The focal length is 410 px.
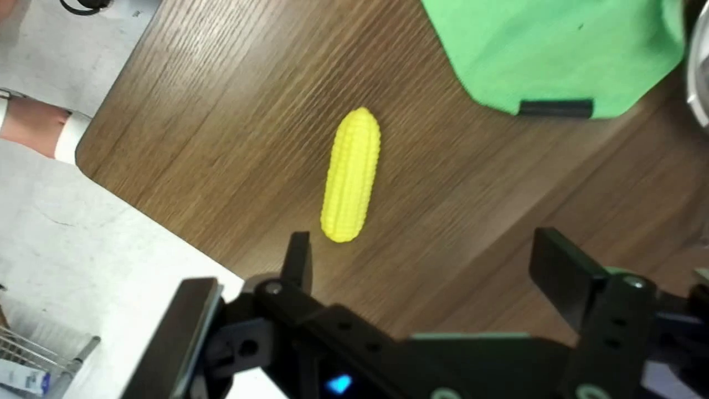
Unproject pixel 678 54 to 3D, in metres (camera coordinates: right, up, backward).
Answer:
(0.202, 0.092, -0.255)

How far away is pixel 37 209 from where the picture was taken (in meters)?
1.028

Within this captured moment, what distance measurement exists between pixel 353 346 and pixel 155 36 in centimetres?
25.4

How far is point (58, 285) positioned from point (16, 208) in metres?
0.232

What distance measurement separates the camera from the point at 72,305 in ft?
3.705

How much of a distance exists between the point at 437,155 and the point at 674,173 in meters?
0.175

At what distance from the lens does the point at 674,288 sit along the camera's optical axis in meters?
0.336

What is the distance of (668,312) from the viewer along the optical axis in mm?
112

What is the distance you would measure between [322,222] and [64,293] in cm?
115.1

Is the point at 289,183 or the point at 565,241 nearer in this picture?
the point at 565,241

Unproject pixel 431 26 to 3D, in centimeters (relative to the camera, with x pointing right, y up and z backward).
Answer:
(4.8, 11.1, -25.9)

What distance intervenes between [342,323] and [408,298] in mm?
257

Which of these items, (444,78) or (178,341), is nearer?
(178,341)

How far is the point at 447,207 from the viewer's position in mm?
306

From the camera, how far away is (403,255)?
32.3cm

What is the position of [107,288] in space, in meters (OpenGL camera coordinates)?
(-0.683, -0.239, -1.116)

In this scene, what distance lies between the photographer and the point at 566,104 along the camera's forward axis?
0.268 metres

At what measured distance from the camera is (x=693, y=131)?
285 mm

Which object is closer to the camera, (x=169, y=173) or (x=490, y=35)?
(x=490, y=35)

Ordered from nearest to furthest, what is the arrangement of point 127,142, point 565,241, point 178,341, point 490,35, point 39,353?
point 178,341 < point 565,241 < point 490,35 < point 127,142 < point 39,353

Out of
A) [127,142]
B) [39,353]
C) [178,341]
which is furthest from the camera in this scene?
[39,353]

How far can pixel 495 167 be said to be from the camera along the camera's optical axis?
0.967ft

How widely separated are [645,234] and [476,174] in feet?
0.478
